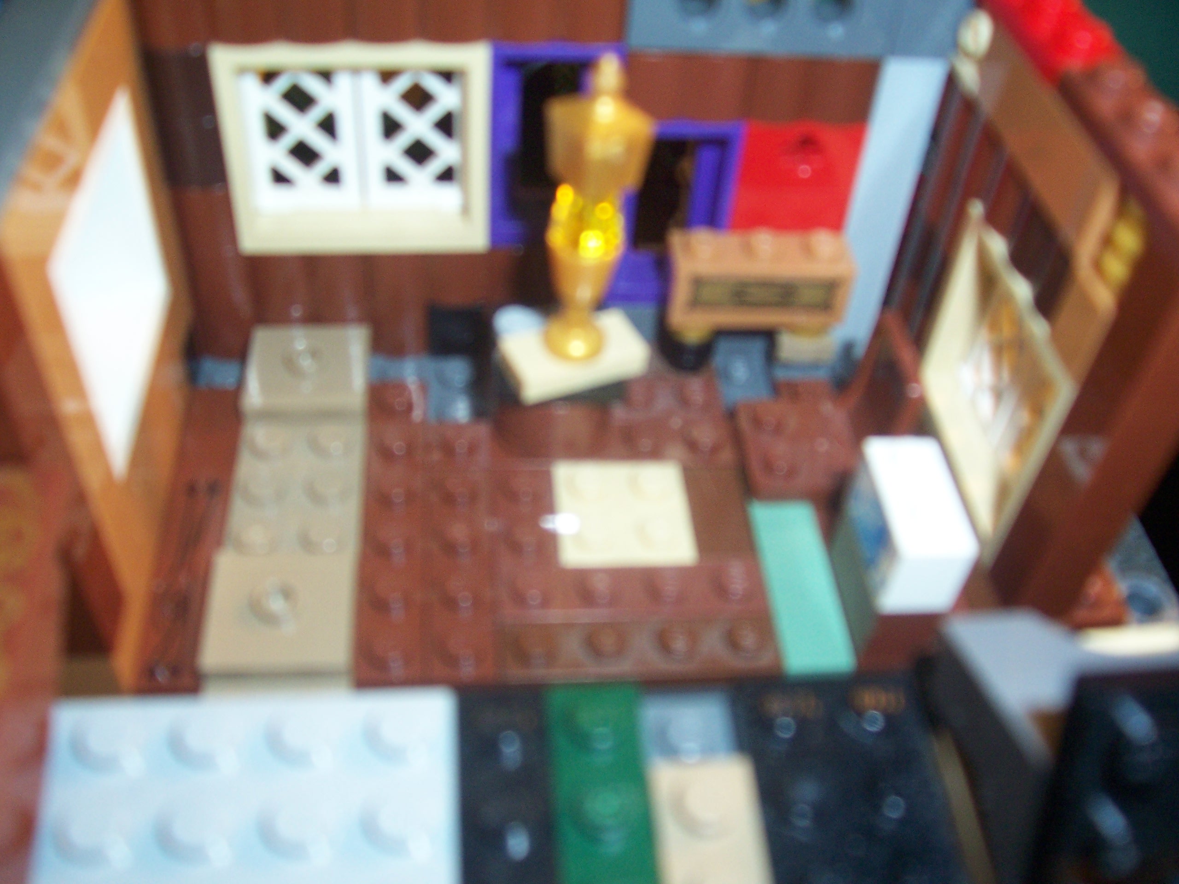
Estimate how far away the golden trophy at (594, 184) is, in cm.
13.0
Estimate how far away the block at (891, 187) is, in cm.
16.2
